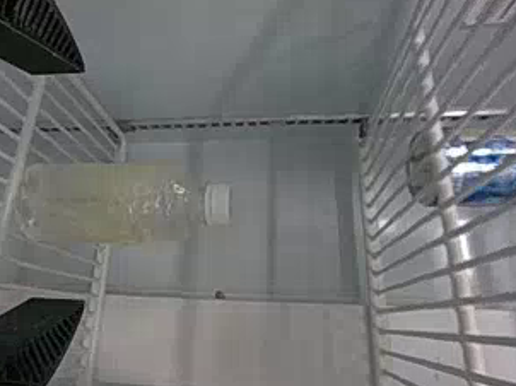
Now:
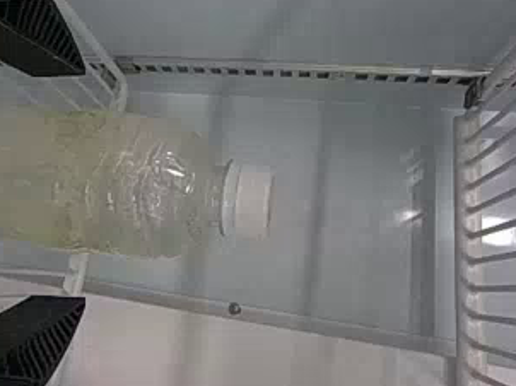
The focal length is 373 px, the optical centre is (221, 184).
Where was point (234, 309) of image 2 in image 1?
[219, 296]
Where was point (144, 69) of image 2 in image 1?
[138, 128]
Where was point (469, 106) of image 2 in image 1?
[361, 137]
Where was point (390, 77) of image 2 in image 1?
[309, 121]
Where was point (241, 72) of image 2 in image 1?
[208, 125]
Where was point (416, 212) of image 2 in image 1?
[339, 210]
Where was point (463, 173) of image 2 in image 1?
[363, 181]
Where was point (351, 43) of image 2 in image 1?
[278, 103]
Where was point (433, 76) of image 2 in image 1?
[336, 118]
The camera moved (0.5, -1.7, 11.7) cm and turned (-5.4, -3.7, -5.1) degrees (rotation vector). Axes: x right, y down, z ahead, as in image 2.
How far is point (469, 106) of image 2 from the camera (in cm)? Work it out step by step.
Same point in image 1: (361, 137)
Lens distortion: small
With the camera's turn undone = (361, 137) rotated by (5.4, 3.7, 5.1) degrees = (397, 113)
Shift in x = 397 - 469 = -72 px
Pixels from centre = 397 - 221 = 176 px
Depth = (focal length * move right - pixels from centre * move ahead) / shift = (373 * 0.5 - 176 * 11.7) / (-72) = (186.5 - 2059.2) / (-72) = -1872.7 / (-72) = 26.0 cm
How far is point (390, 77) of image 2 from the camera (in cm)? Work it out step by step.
Same point in image 1: (309, 121)
Lens distortion: small
With the camera's turn undone = (309, 121) rotated by (5.4, 3.7, 5.1) degrees = (344, 92)
Shift in x = 344 - 390 = -46 px
Pixels from centre = 344 - 221 = 123 px
Depth = (focal length * move right - pixels from centre * move ahead) / shift = (373 * 0.5 - 123 * 11.7) / (-46) = (186.5 - 1439.1) / (-46) = -1252.6 / (-46) = 27.2 cm
